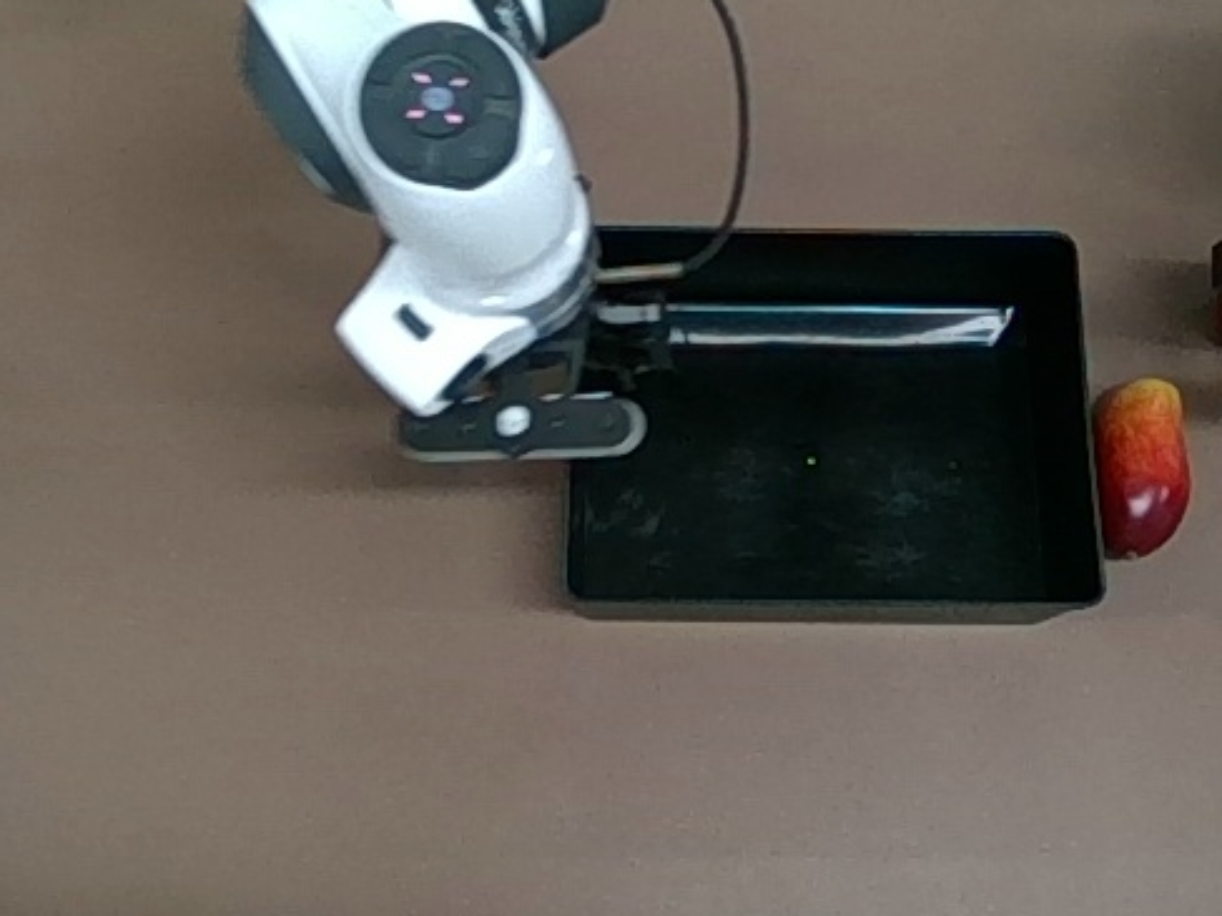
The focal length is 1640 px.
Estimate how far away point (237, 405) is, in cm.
111.1
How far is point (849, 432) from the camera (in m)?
1.10
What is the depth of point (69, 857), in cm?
101.4
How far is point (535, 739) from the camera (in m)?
1.04
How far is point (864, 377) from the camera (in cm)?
111.0
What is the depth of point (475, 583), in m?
1.07
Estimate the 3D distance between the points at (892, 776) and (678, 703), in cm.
14.1
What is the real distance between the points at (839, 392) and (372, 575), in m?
0.34
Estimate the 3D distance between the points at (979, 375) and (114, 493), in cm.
58.9
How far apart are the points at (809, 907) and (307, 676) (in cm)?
34.7
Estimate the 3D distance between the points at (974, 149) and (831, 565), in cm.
32.6
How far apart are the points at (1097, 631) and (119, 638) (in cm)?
63.4
